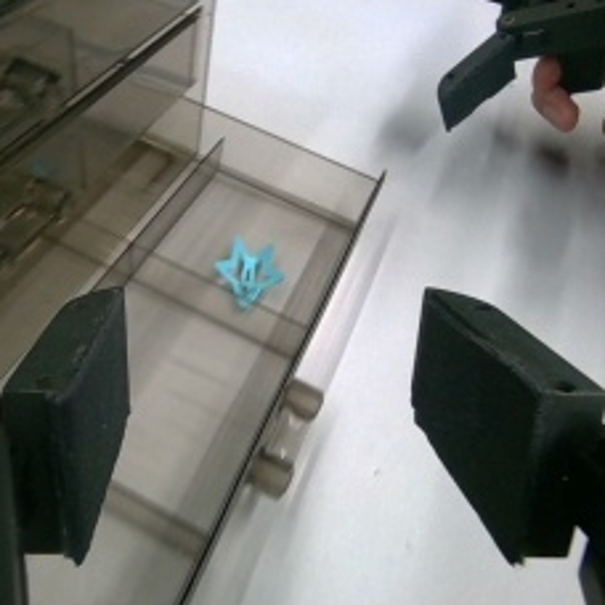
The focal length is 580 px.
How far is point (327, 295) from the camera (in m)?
0.18
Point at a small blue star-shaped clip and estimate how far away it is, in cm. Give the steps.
Pixel: (253, 274)
Edge pixels: (232, 248), (266, 289)
Size in the image = sqrt((266 - 232)^2 + (289 - 248)^2) = 53 px
Actual size: about 2.1 cm
Depth = focal length * actual size / size in the image = 580 * 2.1 / 53 = 23.0 cm
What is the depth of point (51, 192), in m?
0.15
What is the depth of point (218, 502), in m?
0.16
